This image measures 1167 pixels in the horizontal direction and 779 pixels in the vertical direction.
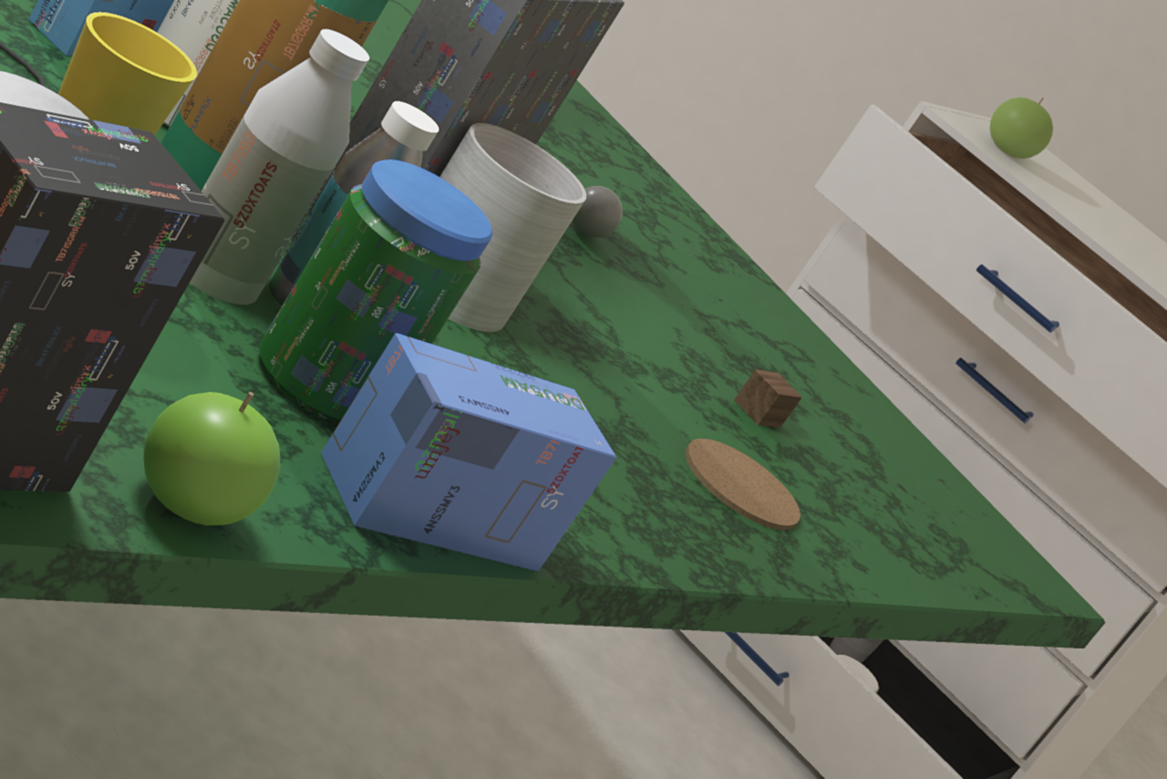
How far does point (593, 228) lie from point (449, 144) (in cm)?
28.2

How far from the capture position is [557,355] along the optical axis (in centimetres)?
140.3

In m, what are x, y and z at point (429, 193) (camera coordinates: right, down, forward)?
(-0.082, -0.104, 1.125)

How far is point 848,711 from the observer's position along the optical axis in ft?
8.639

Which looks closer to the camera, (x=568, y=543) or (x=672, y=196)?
(x=568, y=543)

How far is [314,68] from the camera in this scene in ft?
3.780

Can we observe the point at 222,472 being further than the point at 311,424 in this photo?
No

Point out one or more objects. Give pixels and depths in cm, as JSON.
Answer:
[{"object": "box", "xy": [466, 454], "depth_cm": 106.2}, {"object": "bottle", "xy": [278, 168], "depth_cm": 115.7}]

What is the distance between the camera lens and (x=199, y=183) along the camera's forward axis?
49.85 inches

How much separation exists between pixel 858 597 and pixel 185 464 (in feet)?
1.778

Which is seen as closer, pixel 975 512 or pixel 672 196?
pixel 975 512

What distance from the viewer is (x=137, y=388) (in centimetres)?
105.7

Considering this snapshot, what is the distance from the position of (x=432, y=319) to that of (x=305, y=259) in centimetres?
13.0

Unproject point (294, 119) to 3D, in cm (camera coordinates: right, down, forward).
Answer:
(-15.7, -14.7, 114.8)

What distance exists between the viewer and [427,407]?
1.036 meters

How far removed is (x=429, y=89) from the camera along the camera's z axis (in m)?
1.339

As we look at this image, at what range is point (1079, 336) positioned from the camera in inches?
97.22

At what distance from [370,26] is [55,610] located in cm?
101.1
